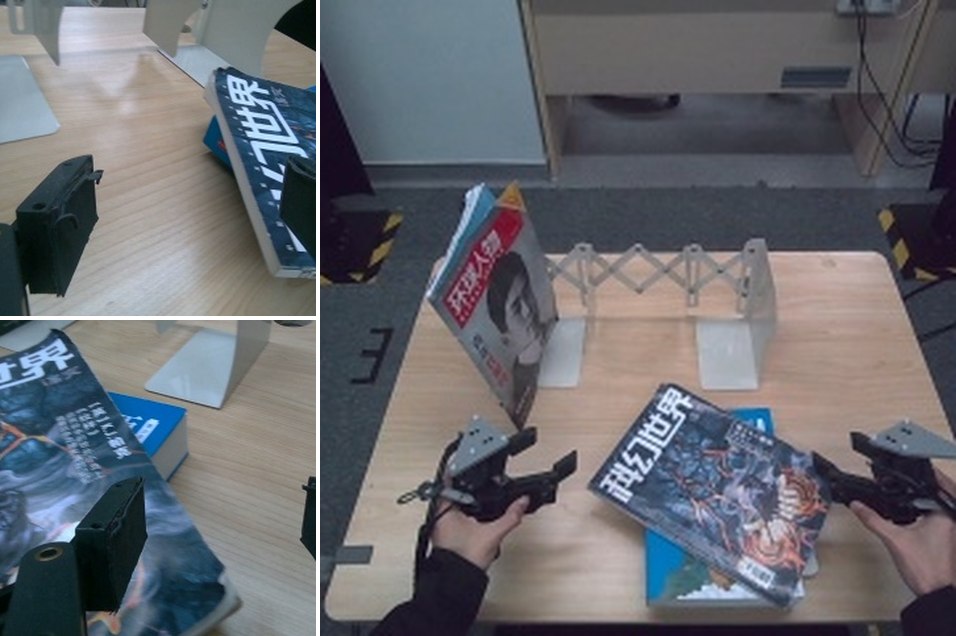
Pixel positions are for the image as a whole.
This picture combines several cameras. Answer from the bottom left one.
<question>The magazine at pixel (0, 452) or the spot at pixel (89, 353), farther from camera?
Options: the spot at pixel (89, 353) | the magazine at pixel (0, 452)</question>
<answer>the spot at pixel (89, 353)</answer>
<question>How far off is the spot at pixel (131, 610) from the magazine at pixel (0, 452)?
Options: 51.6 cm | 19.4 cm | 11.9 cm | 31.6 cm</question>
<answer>11.9 cm</answer>
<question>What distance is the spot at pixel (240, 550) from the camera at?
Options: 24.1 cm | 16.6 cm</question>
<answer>16.6 cm</answer>
